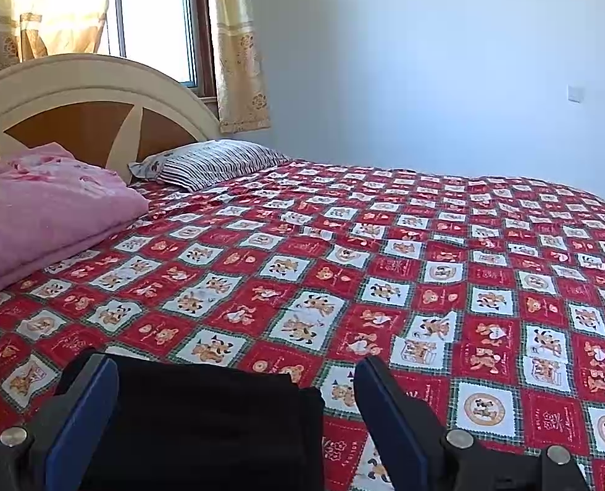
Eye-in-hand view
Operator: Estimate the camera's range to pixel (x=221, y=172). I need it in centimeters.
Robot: Roughly 137.4 cm
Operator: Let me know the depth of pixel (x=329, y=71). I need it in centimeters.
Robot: Roughly 229.3 cm
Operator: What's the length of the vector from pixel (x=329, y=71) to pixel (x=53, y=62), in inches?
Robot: Roughly 68.8 in
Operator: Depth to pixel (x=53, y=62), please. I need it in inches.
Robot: Roughly 37.5 in
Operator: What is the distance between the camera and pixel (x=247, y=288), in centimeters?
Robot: Roughly 64.3 cm
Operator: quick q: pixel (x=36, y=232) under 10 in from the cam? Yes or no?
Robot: No
